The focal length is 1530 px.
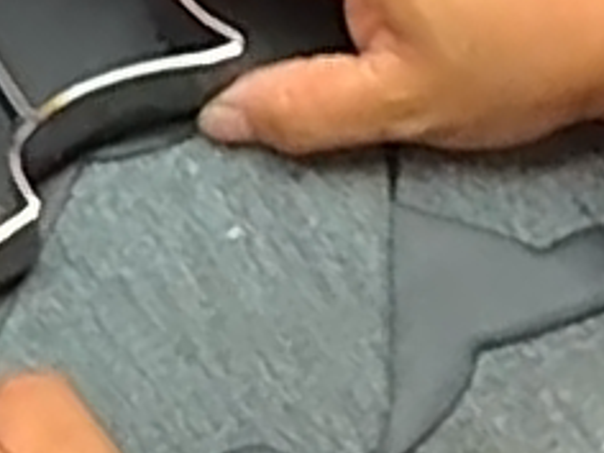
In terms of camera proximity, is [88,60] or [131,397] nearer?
[131,397]

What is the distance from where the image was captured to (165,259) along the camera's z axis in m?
0.416

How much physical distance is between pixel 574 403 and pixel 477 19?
0.104 metres

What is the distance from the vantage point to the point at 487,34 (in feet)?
1.288

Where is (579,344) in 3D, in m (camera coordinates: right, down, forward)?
(0.073, 0.031, 0.417)

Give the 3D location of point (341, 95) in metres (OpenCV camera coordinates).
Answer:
(0.010, -0.034, 0.408)

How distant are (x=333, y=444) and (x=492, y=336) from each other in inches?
2.07

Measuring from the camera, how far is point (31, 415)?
1.150 ft

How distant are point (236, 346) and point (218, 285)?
0.060 ft

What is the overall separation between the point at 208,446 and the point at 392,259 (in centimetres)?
7.3

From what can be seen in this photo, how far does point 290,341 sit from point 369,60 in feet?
0.253

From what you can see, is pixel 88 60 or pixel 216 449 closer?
pixel 216 449

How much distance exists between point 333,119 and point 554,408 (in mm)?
95

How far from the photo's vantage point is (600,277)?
0.424 metres

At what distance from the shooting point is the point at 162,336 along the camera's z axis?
1.336 ft

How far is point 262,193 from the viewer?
0.426 meters

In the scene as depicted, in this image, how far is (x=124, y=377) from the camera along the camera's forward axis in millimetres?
402

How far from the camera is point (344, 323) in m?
0.413

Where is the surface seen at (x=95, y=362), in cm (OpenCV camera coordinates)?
(-5.4, 3.6, 40.3)

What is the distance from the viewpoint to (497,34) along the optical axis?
15.45 inches
